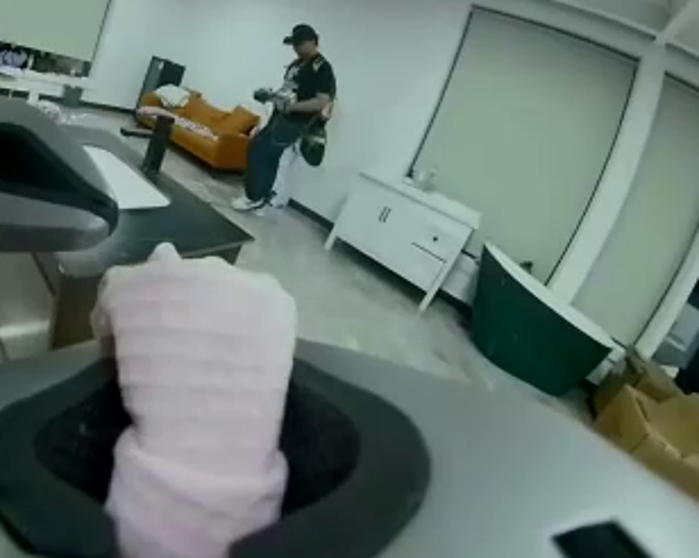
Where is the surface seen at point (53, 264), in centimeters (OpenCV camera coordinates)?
(-45.0, 0.8, 41.4)

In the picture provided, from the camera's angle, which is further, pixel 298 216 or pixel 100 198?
pixel 298 216

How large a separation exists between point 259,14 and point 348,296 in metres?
3.439

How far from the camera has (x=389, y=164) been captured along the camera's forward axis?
3.321m

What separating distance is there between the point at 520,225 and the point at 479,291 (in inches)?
30.67

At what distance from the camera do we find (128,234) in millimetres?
555

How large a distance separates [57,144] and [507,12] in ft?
11.980

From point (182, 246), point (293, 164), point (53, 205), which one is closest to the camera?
point (53, 205)

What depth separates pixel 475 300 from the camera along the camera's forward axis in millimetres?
2871

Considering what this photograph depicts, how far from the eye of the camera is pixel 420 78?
2.999 m

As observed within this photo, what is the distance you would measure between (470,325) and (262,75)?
11.052ft

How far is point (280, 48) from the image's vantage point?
331.2 cm

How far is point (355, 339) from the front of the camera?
7.117 feet

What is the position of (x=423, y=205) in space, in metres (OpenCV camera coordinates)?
(0.585, -0.546, 2.777)

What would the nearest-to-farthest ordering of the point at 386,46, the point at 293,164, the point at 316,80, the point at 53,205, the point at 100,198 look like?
1. the point at 53,205
2. the point at 100,198
3. the point at 316,80
4. the point at 386,46
5. the point at 293,164

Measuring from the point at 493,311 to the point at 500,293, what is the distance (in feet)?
0.475

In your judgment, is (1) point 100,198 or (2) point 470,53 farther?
(2) point 470,53

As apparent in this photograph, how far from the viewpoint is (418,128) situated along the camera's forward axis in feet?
10.318

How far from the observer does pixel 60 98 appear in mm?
3004

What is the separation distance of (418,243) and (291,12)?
290.2cm

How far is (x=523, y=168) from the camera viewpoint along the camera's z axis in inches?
116.75

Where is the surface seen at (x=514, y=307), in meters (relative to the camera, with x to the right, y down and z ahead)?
(1.127, 0.227, 2.537)

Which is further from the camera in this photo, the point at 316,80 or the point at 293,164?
the point at 293,164
